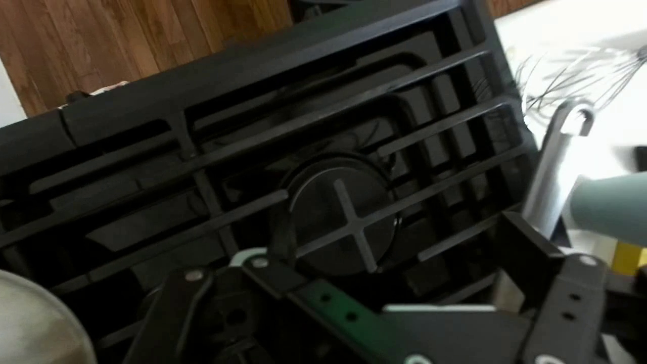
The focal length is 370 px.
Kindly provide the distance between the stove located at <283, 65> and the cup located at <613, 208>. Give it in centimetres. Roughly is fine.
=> approx. 34cm
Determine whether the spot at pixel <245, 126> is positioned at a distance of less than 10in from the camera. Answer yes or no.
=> no
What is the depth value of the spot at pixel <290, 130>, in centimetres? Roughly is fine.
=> approx. 30cm
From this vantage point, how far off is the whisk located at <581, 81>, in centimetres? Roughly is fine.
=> approx. 40cm
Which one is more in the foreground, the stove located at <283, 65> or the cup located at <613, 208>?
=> the stove
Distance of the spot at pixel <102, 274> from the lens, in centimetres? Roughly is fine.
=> approx. 28cm
